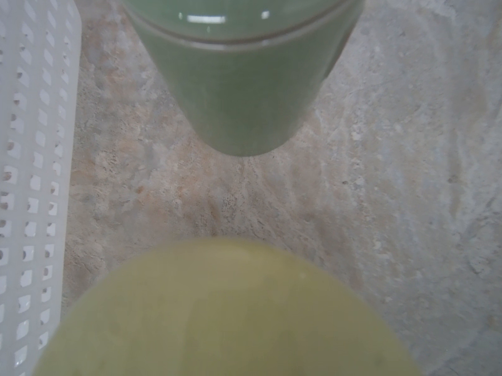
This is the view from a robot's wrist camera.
**Please say distance from gripper finger tip until the white perforated basket @ 8,44.
[A] 16.1 cm
[B] 7.8 cm**
A

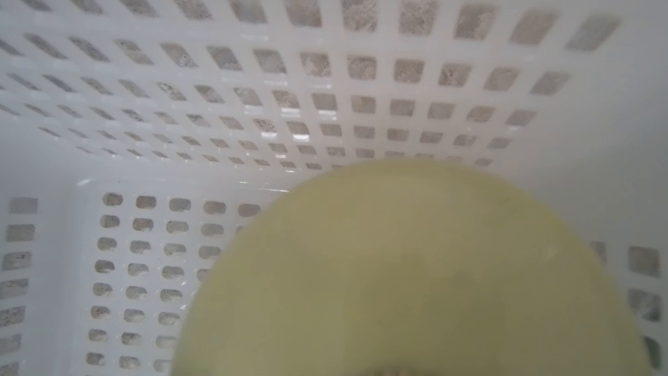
**Please say distance from gripper finger tip until the white perforated basket @ 190,54.
[A] 6.5 cm
[B] 4.6 cm
[C] 12.8 cm
[D] 9.1 cm**
D

